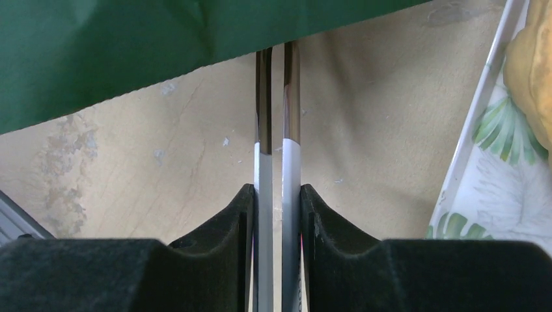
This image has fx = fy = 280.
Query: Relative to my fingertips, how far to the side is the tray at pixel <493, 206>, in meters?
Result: I'd say 0.135 m to the right.
